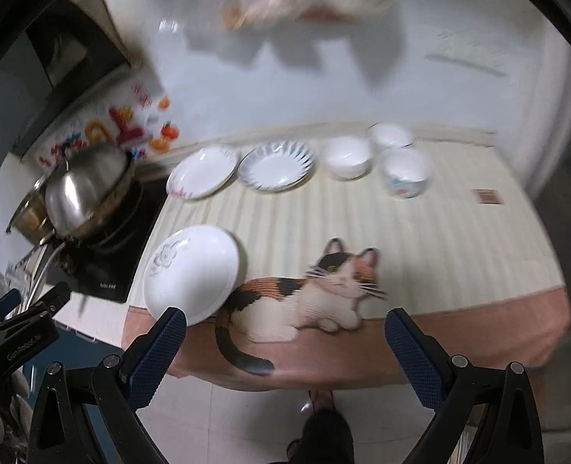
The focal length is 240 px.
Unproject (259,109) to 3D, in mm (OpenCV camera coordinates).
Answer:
(-69, -328, 578)

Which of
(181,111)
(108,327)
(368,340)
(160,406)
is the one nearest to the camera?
(368,340)

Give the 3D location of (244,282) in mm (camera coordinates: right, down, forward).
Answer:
(-75, 91, 425)

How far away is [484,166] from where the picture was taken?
0.487m

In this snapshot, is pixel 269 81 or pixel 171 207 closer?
pixel 269 81

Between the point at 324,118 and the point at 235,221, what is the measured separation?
0.363 m

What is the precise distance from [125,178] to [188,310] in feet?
1.169

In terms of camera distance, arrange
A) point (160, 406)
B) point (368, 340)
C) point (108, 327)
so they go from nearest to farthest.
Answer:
point (368, 340), point (108, 327), point (160, 406)

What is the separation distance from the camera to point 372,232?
1.435 ft

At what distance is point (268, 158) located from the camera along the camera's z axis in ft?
2.035

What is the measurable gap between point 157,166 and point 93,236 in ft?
1.175

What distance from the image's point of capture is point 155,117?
23.02 inches

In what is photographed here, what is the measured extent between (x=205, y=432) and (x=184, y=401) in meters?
0.201

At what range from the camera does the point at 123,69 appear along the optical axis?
35.9cm

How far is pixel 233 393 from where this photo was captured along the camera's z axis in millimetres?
947

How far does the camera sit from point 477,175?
0.474 m

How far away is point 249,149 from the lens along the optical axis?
0.665 m

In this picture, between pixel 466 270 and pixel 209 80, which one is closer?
pixel 466 270

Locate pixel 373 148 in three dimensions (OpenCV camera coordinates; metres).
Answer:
(0.226, -0.215, 0.557)

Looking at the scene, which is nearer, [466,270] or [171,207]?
[466,270]

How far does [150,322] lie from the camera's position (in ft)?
1.300

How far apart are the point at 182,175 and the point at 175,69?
316mm

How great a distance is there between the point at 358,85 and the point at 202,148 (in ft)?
1.590
